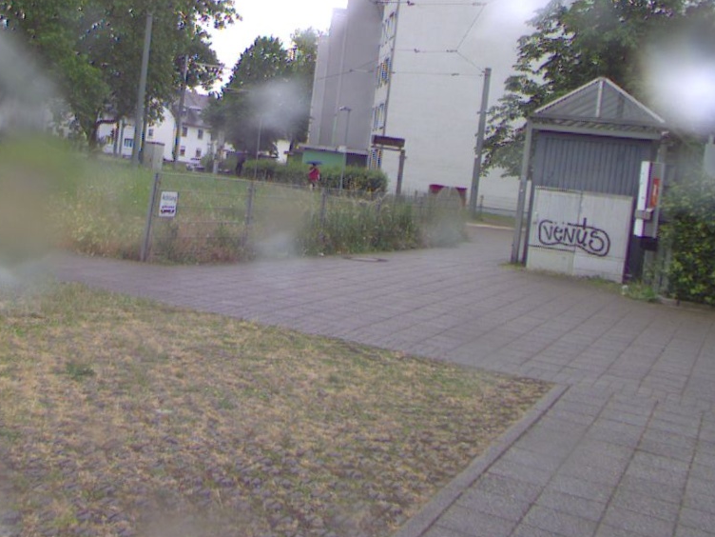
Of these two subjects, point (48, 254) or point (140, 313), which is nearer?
point (140, 313)

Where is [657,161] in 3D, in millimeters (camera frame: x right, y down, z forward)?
(5022, -1787, 16864)

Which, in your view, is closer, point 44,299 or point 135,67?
point 44,299

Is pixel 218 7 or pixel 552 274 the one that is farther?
pixel 218 7

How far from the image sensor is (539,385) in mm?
7475

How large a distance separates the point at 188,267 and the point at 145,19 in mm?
31602

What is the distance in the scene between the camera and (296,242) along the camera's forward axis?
50.9 feet

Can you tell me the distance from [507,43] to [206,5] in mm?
18381

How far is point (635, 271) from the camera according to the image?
16397 millimetres

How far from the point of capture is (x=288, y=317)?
29.5ft

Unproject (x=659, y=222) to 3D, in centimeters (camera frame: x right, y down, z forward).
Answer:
(413, -66, 1388)

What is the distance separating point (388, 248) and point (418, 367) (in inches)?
434

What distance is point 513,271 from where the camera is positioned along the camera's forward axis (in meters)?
16.1

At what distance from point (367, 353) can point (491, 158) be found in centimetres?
3873

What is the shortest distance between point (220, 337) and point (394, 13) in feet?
167

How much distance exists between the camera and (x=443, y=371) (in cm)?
753

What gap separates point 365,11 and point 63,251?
5389 cm

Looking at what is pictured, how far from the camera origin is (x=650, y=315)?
12146 mm

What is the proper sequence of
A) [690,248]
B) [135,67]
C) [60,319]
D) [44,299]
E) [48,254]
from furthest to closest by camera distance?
1. [135,67]
2. [690,248]
3. [48,254]
4. [44,299]
5. [60,319]

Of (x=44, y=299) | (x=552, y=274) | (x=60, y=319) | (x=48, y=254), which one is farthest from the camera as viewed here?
(x=552, y=274)

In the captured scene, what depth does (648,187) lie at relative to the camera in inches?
547

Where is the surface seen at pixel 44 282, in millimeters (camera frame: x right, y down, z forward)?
(-3101, 141, 8971)

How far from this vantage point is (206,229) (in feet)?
43.4
